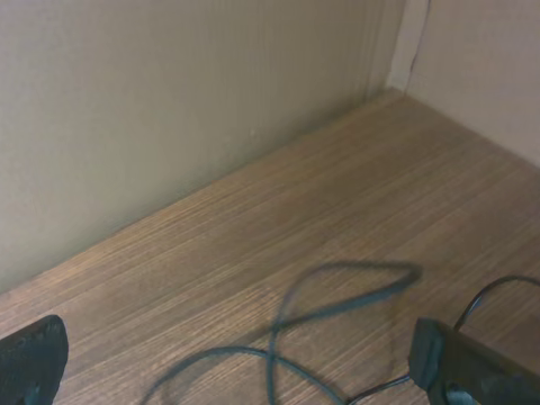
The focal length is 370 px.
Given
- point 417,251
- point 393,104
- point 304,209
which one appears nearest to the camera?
point 417,251

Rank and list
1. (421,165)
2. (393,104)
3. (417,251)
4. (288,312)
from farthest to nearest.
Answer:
(393,104) → (421,165) → (417,251) → (288,312)

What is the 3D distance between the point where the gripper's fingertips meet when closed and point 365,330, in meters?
0.242

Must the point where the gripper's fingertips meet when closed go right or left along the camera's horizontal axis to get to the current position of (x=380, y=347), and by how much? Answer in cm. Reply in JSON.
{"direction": "right", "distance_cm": 9.6}

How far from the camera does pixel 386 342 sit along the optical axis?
0.992 feet

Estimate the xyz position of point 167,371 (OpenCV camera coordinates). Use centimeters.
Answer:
(-8.4, 13.8, 29.1)

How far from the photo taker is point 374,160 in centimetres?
44.0

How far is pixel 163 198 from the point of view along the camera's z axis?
0.405 m

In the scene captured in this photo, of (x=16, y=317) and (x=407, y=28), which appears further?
(x=407, y=28)

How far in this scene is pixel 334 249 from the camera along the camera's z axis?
0.362 m

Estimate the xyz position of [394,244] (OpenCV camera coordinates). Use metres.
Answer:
(0.120, 0.041, 0.364)

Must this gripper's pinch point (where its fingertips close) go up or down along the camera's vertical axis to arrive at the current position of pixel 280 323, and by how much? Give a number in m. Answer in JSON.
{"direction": "down", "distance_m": 0.069}

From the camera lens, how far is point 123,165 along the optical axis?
0.348m

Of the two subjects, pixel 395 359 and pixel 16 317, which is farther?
pixel 16 317

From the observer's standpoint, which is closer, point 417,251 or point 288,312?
point 288,312

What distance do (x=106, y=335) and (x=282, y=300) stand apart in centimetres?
15.9

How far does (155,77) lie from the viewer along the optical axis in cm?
31.4

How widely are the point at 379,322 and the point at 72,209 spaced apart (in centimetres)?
30.2

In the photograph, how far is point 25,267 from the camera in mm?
349

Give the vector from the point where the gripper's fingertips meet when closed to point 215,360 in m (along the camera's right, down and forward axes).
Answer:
(-0.038, 0.095, 0.201)

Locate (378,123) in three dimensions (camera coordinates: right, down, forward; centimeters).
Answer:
(14.0, -10.3, 48.5)

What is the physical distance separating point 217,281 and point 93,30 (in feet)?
0.767

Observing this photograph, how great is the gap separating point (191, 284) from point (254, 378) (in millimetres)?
103

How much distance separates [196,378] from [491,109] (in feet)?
1.335

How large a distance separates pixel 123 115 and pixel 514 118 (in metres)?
0.397

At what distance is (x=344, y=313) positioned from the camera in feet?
1.049

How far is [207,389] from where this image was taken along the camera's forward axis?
282 millimetres
